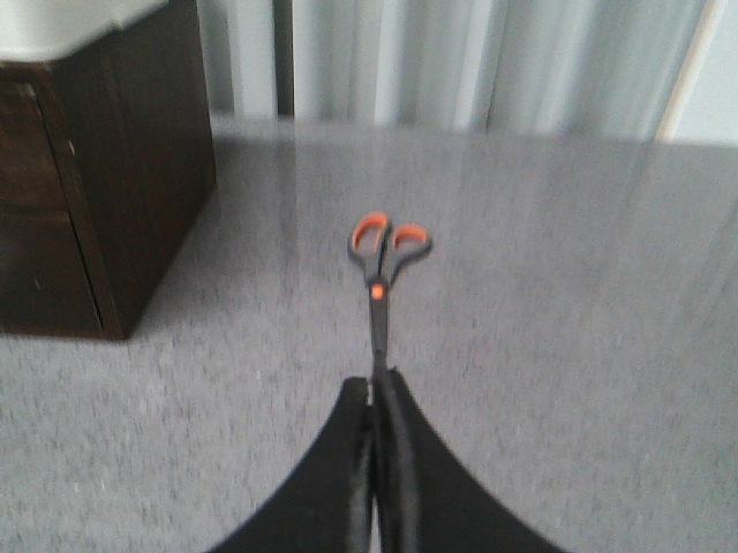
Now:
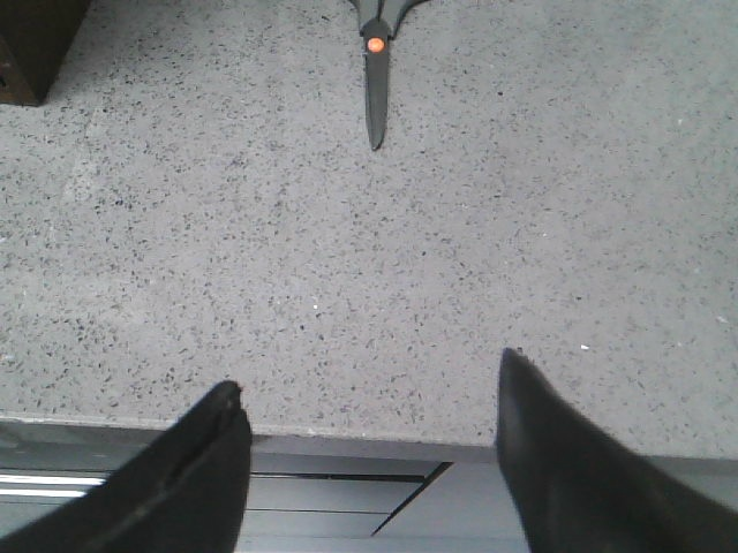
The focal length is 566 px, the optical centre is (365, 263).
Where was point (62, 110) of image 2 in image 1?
[142, 345]
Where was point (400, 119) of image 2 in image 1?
[397, 345]
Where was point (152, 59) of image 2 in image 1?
[211, 307]
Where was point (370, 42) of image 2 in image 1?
[373, 291]
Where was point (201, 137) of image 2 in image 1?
[245, 362]
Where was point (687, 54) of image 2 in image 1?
[617, 293]
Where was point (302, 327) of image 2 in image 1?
hidden
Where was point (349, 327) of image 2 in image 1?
hidden
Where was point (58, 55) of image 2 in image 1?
[143, 307]
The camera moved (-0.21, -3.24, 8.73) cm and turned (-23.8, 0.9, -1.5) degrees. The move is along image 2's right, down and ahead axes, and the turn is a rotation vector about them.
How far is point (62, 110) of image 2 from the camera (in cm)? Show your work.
Match in image 1: (142, 345)
Lens distortion: small
With the camera's turn undone = (142, 345) rotated by (23.8, -0.9, 1.5) degrees = (126, 99)
Parallax in x = 126 - 62 = 64 px
Pixels from centre = 126 - 365 = -239 px
Depth = (focal length * move right - pixels from centre * move ahead) / parallax = (566 * (-0.21) - (-239) * 8.73) / 64 = (-118.86 - (-2086.47)) / 64 = 1967.61 / 64 = 30.7 cm
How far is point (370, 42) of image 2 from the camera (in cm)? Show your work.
Match in image 1: (373, 291)
Lens distortion: small
With the camera's turn undone = (373, 291) rotated by (23.8, -0.9, 1.5) degrees = (367, 46)
Parallax in y = 46 - 42 = 4 px, too small to triangulate
Depth by eye: about 35.7 cm
